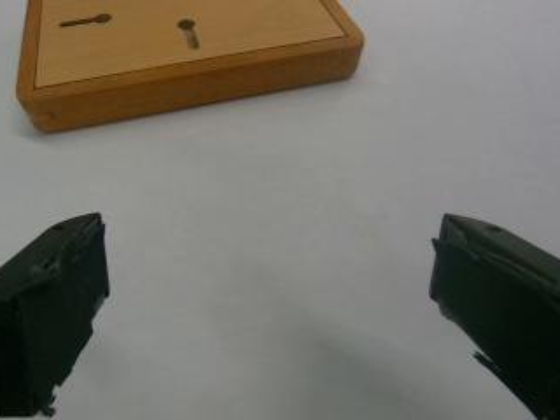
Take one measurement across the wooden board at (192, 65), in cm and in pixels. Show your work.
True span ≈ 17.3 cm
Endpoints: (20, 65), (356, 65)
Span in the image = 356 - 20 = 336 px
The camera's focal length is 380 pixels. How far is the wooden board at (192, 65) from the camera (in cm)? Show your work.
Distance = focal length * true span / span in the image = 380 * 17.3 / 336 = 19.6 cm
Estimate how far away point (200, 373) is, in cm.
12.7
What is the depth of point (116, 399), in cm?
12.3
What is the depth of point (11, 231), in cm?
16.0
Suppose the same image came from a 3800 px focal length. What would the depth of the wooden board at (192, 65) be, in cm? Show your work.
Distance = focal length * true span / span in the image = 3800 * 17.3 / 336 = 195.7 cm
